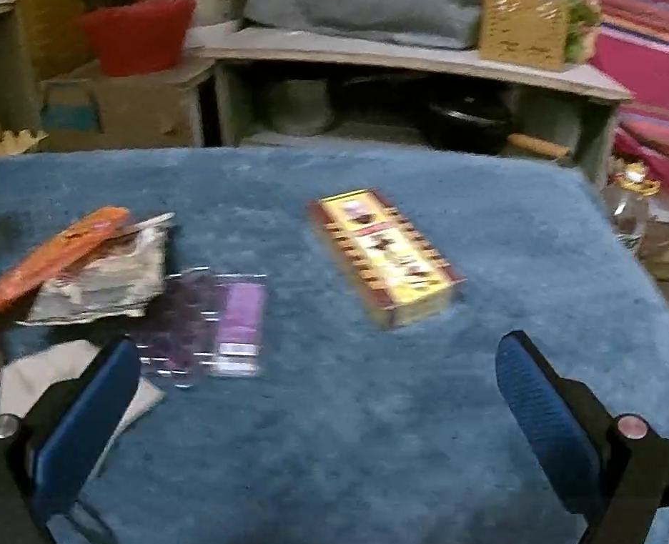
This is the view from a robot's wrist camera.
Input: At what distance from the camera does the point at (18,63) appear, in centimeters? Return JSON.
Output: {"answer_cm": 56.5}
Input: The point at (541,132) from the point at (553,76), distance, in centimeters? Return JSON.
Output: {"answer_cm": 16.0}
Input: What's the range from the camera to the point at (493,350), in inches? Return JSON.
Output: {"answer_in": 9.8}
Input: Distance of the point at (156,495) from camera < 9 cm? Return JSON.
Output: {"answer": false}
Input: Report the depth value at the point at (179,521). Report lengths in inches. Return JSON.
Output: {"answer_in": 6.6}
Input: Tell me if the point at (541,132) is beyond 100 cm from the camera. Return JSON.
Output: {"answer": false}
